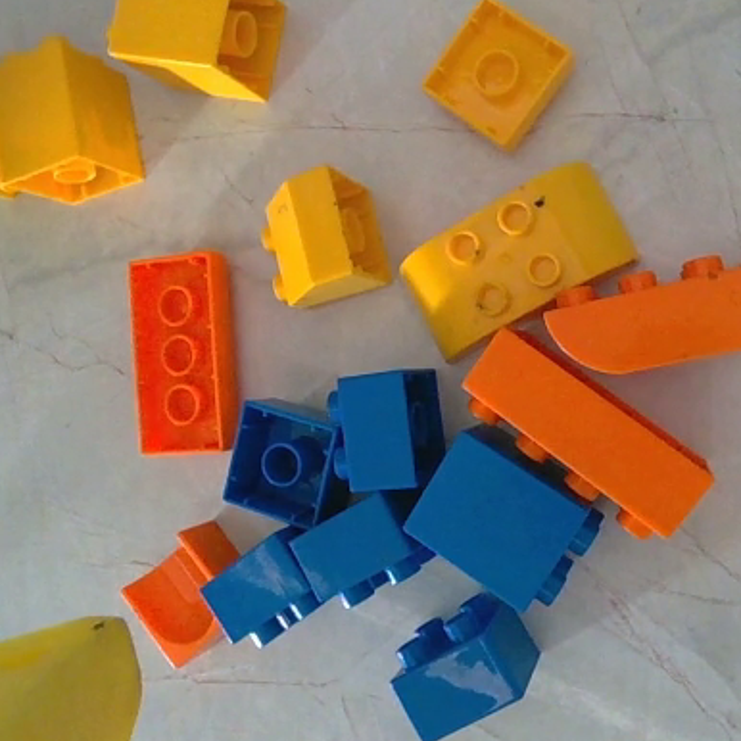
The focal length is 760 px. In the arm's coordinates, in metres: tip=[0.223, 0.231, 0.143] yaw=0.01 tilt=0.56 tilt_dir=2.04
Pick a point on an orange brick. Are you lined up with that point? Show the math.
Orange brick: at (179, 294)
Spot straight below the gripper: (546, 523)
Offset right in the picture: about -0.119 m
Offset up in the picture: about 0.066 m
Picture right, in the arm's axes = (cos(yaw), sin(yaw)) = (cos(0.01), sin(0.01)) = (1.000, 0.010)
Picture up, in the arm's axes = (-sin(yaw), cos(yaw)) = (-0.010, 1.000)
Move = offset right * picture right + offset up * picture up = -0.119 * (1.000, 0.010) + 0.066 * (-0.010, 1.000) = (-0.120, 0.065) m
New position = tip + move = (0.223, 0.231) + (-0.120, 0.065) = (0.103, 0.296) m
Distance to move = sqrt((-0.120)^2 + 0.065^2) = 0.136 m
Lined up (within 0.02 m)? 0.136 >= 0.02, so no
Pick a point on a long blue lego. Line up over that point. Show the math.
Long blue lego: at (496, 511)
Spot straight below the gripper: (546, 523)
Offset right in the picture: about -0.013 m
Offset up in the picture: about 0.003 m
Picture right, in the arm's axes = (cos(yaw), sin(yaw)) = (cos(0.01), sin(0.01)) = (1.000, 0.010)
Picture up, in the arm's axes = (-sin(yaw), cos(yaw)) = (-0.010, 1.000)
Move = offset right * picture right + offset up * picture up = -0.013 * (1.000, 0.010) + 0.003 * (-0.010, 1.000) = (-0.013, 0.003) m
New position = tip + move = (0.223, 0.231) + (-0.013, 0.003) = (0.210, 0.234) m
Distance to move = sqrt((-0.013)^2 + 0.003^2) = 0.013 m
Lined up before the move (within 0.02 m)? 0.013 < 0.02, so yes
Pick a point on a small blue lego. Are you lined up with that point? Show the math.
Small blue lego: at (469, 665)
Spot straight below the gripper: (546, 523)
Offset right in the picture: about -0.020 m
Offset up in the picture: about -0.038 m
Picture right, in the arm's axes = (cos(yaw), sin(yaw)) = (cos(0.01), sin(0.01)) = (1.000, 0.010)
Picture up, in the arm's axes = (-sin(yaw), cos(yaw)) = (-0.010, 1.000)
Move = offset right * picture right + offset up * picture up = -0.020 * (1.000, 0.010) + (-0.038) * (-0.010, 1.000) = (-0.020, -0.038) m
New position = tip + move = (0.223, 0.231) + (-0.020, -0.038) = (0.203, 0.193) m
Distance to move = sqrt((-0.020)^2 + (-0.038)^2) = 0.043 m
Lined up (within 0.02 m)? 0.043 >= 0.02, so no
